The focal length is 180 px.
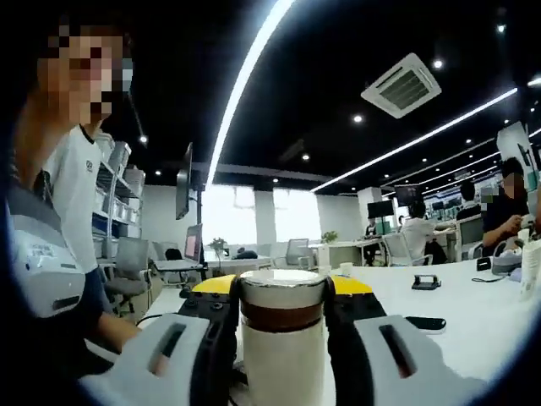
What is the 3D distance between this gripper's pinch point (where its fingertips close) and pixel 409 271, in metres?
0.944

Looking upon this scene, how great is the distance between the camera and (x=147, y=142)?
2758 millimetres

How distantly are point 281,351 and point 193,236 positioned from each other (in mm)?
1082

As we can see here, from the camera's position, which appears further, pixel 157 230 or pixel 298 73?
pixel 157 230

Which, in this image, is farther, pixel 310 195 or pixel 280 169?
pixel 310 195

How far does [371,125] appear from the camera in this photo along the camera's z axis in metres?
2.891

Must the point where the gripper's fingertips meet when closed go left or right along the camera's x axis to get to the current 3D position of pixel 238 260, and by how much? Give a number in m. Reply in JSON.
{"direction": "left", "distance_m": 0.518}

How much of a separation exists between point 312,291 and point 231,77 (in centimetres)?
251.8

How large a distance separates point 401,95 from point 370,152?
7.284 feet

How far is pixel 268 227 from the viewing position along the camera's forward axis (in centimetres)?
500.4

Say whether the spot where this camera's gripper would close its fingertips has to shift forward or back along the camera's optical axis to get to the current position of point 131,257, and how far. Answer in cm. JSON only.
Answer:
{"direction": "forward", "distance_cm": 125.5}

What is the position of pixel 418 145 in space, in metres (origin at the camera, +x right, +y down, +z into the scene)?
(3.606, -1.373, 3.391)

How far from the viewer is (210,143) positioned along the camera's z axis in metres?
3.200

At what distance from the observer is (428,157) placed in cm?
384.6

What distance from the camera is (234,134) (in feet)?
10.254

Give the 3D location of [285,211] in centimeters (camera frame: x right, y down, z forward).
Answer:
(20.7, 37.6, 536.2)

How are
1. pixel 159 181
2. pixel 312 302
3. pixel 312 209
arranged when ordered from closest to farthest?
pixel 312 302, pixel 159 181, pixel 312 209

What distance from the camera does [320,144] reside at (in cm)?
356.2

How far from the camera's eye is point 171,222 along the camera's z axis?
3840mm

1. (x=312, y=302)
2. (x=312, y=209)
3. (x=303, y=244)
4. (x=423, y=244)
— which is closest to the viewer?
(x=312, y=302)

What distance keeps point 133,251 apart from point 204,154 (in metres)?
2.590

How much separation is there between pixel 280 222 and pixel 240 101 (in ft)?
11.801

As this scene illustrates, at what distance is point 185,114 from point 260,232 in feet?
11.599

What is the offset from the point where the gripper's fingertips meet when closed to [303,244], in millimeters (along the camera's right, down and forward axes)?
(435, 742, 2917)

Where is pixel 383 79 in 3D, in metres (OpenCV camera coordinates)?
(1.318, -1.500, 1.580)

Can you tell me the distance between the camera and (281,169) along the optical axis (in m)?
4.573
